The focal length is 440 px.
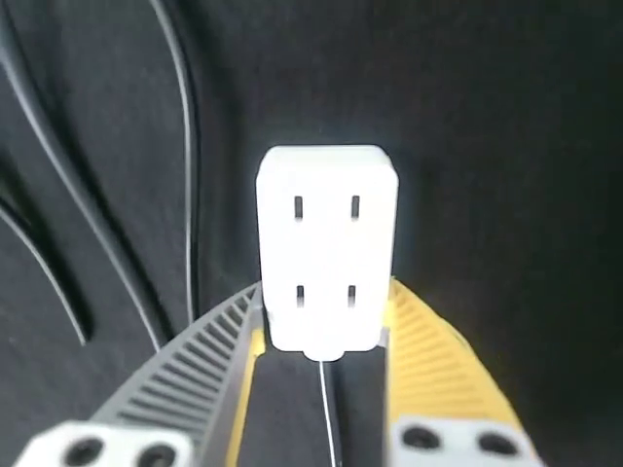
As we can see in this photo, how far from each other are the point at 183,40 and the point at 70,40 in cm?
2.7

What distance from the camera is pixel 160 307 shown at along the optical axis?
12.8 centimetres

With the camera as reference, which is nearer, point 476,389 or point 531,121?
point 476,389

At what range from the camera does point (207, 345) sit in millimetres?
96

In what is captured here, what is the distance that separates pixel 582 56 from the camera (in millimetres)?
100

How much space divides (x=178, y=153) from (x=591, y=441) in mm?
151

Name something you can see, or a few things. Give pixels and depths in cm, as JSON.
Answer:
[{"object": "white outlet block", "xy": [328, 244], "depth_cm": 9.8}]

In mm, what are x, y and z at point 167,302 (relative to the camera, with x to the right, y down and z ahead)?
(-38, 21, 127)

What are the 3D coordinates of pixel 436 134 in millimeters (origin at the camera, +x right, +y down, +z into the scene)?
(33, -23, 107)

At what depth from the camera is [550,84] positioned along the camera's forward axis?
0.102m

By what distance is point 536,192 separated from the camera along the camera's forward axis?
11.1 centimetres

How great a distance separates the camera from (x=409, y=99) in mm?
105

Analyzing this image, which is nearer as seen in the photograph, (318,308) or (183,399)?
(183,399)

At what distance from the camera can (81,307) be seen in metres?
0.129

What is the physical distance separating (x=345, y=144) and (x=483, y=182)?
36 mm

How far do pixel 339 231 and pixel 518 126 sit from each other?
51 mm

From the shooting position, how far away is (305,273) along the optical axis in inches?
4.01
